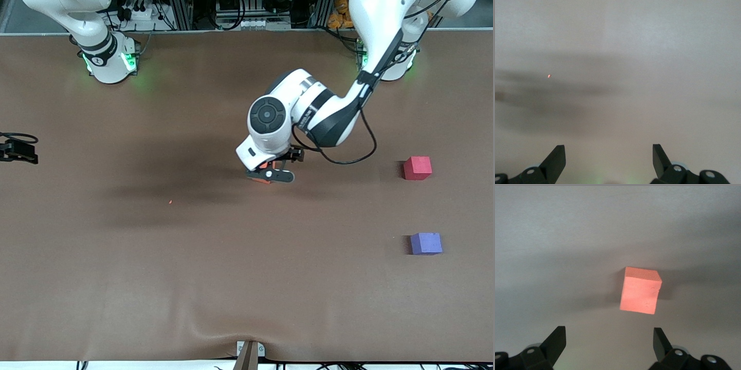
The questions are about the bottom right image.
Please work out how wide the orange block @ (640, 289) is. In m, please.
0.057 m

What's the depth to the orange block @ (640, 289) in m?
0.236 m

